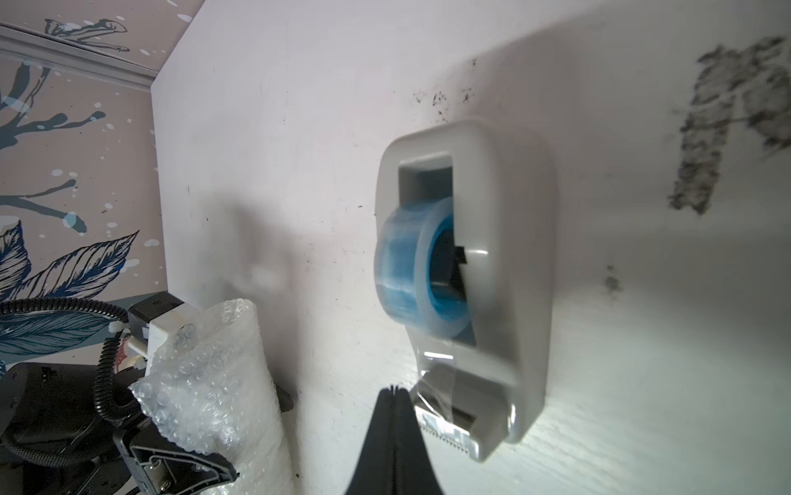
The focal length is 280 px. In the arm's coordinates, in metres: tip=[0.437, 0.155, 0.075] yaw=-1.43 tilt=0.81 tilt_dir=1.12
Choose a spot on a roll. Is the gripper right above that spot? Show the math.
Roll: at (205, 376)
Where the gripper would land: (445, 368)
Error right in the picture ≈ -0.155 m
Error up in the picture ≈ -0.038 m
Picture right, in the arm's axes = (cos(yaw), sin(yaw)) = (cos(-1.43), sin(-1.43)) = (0.140, -0.990)
Picture up, in the arm's axes = (-sin(yaw), cos(yaw)) = (0.990, 0.140)
Move = error right * picture right + error up * picture up = -0.155 * (0.140, -0.990) + (-0.038) * (0.990, 0.140) = (-0.059, 0.148) m
Target = tip + move = (0.437, 0.155) + (-0.059, 0.148) = (0.378, 0.303) m
Length of the move = sqrt((-0.059)^2 + 0.148^2) = 0.159 m
Lined up (within 0.02 m)? 0.159 >= 0.02, so no
